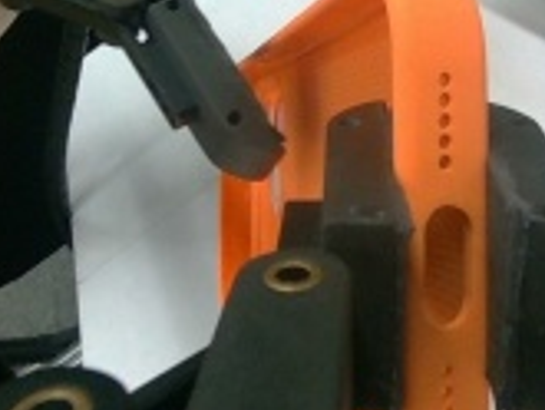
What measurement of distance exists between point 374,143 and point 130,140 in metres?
0.36

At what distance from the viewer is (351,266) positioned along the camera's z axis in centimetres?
7.6

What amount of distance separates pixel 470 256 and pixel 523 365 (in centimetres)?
1.3

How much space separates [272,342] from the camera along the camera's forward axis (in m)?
0.06

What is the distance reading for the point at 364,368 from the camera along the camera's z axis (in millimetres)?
77

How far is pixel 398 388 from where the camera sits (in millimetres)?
79

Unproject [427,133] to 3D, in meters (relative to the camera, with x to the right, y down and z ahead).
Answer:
(0.018, -0.008, 0.081)

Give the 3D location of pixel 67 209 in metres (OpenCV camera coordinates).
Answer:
(-0.114, 0.002, 0.428)

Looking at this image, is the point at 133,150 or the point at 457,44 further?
the point at 133,150

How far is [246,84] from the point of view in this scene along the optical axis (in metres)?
0.16

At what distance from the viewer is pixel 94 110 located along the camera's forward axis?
0.49 metres

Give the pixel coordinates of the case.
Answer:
[391, 14]

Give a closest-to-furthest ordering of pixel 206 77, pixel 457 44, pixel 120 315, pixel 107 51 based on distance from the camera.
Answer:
pixel 457 44, pixel 206 77, pixel 120 315, pixel 107 51

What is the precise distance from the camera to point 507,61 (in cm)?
28.6

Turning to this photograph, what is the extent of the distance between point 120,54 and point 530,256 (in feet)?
1.60

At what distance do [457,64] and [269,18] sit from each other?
0.37 meters

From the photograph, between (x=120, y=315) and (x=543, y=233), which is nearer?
(x=543, y=233)

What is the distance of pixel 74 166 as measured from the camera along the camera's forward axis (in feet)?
1.48
